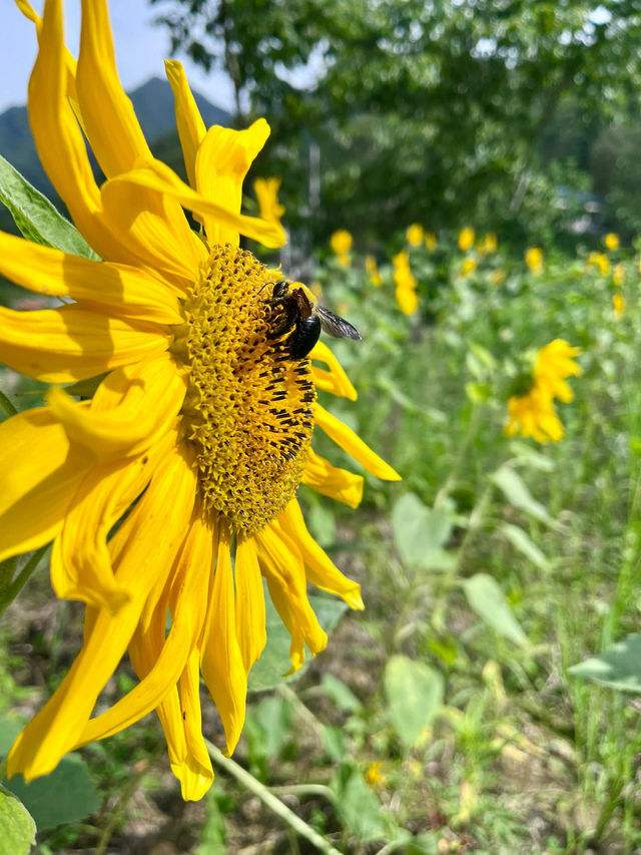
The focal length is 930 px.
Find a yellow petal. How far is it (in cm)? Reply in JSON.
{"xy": [109, 629], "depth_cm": 22.7}
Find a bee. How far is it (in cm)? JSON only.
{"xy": [305, 319], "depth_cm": 29.5}
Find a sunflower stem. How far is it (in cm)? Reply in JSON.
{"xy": [270, 800], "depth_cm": 32.0}
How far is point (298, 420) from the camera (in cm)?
29.4
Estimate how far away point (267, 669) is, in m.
0.298
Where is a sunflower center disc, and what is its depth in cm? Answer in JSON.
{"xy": [242, 394], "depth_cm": 27.5}
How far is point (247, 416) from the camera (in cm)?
27.8
